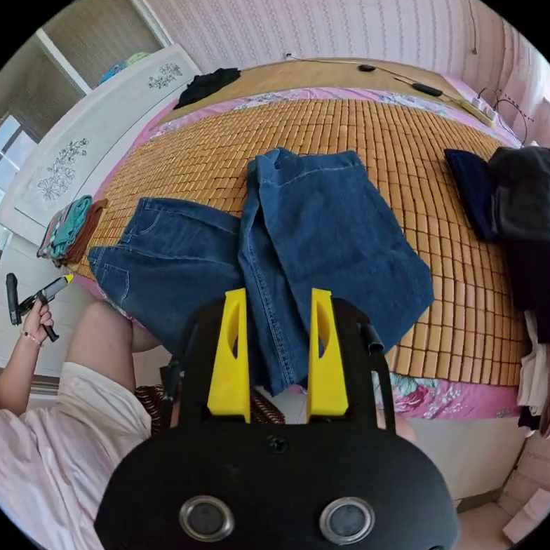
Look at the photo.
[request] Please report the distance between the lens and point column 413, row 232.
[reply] Approx. 327 mm.
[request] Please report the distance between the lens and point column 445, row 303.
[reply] Approx. 265 mm.
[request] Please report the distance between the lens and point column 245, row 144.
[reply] Approx. 587 mm.
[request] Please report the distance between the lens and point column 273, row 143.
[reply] Approx. 550 mm.
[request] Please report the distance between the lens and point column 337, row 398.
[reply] Approx. 58 mm.
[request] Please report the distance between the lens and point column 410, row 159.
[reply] Approx. 400 mm.
